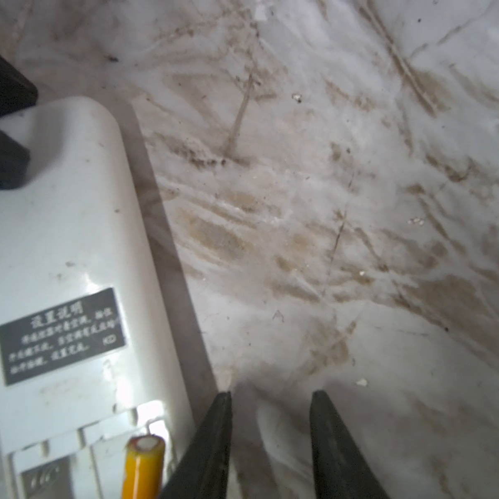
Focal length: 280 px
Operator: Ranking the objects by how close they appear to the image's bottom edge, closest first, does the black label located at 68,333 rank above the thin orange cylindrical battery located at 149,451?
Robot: no
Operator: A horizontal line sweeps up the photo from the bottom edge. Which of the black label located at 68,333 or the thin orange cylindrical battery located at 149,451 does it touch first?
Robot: the thin orange cylindrical battery
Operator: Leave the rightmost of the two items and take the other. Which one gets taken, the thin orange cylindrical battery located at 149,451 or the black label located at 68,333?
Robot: the black label
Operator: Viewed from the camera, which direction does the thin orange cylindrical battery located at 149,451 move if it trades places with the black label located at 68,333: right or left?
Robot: left
